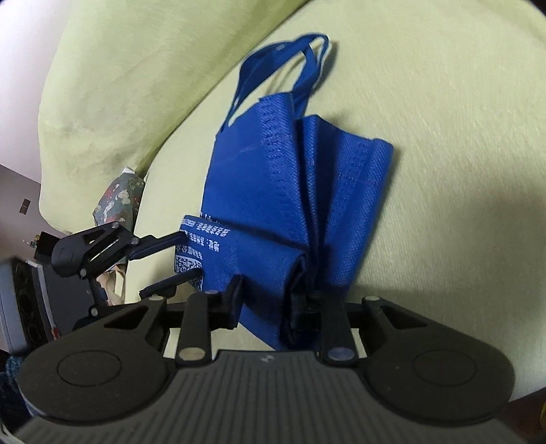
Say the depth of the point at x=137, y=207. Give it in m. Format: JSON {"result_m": 0.565}
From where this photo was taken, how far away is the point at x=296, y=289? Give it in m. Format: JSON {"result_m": 0.119}
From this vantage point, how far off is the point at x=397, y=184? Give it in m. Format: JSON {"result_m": 0.142}
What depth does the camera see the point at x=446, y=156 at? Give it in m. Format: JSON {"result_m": 0.122}
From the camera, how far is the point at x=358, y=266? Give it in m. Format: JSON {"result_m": 0.141}
